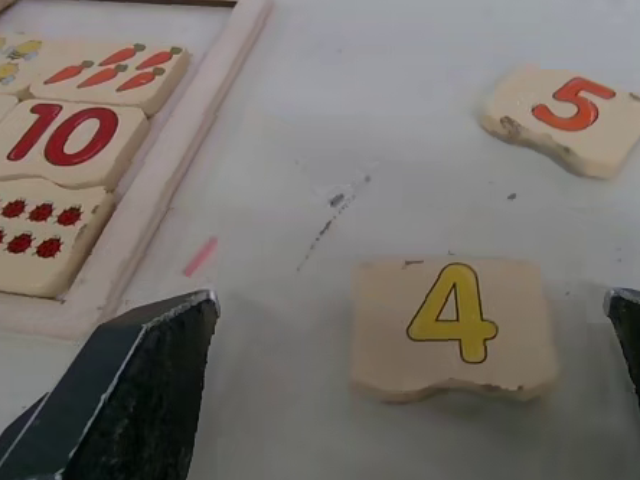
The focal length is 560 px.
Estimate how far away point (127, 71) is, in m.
0.148
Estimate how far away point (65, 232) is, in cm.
11.5
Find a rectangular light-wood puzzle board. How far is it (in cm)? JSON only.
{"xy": [143, 64], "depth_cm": 15.0}
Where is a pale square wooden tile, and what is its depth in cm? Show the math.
Position in the image: (440, 323)
Edges: (354, 331), (550, 326)
Apparent span = √((550 − 354)² + (331 − 326)²) = 196 px
True span ≈ 3.5 cm
Distance = focal length × true span ÷ apparent span = 560 × 3.5 ÷ 196 = 10.0 cm
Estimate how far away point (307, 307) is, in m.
0.108
